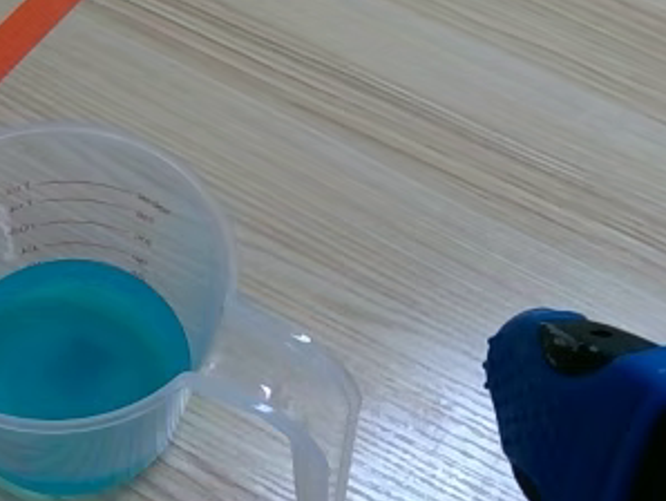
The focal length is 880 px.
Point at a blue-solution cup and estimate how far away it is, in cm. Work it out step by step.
Location: (25, 233)
Endpoints: (84, 493), (143, 144)
Span in pixels = √((143 − 84)² + (493 − 144)²) = 354 px
Actual span ≈ 10.9 cm
Depth = focal length × actual span ÷ span in pixels = 880 × 10.9 ÷ 354 = 27.1 cm
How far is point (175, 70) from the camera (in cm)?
38.2
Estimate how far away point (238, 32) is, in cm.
39.7
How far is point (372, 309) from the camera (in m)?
0.334
